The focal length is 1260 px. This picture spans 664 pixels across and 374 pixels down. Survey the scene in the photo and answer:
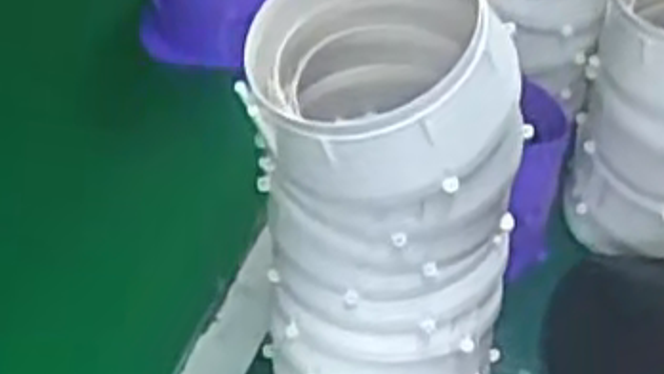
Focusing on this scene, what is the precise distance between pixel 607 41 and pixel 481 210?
0.195 metres

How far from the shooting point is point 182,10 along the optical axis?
95.6 centimetres

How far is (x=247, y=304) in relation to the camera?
78.1 centimetres

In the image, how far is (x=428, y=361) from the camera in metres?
0.653

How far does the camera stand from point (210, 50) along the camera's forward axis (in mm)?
998

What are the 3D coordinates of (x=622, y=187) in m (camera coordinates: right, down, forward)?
(0.177, 0.001, 0.760)

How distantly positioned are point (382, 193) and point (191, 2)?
43.0cm

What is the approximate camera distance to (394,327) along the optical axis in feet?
2.091

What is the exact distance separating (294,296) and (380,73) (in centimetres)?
12.6

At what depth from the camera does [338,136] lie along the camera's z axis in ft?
1.754

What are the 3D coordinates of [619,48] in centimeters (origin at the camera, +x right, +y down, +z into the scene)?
(16.7, -8.0, 72.7)

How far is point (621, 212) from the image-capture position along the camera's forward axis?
0.771 m

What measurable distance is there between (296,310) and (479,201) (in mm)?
121

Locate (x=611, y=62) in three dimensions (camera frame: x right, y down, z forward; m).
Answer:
(0.164, -0.074, 0.736)

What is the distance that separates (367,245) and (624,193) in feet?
0.764

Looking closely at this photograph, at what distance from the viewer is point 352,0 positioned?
627 mm

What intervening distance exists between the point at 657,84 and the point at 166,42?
42.1 cm

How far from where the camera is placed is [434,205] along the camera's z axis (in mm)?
571
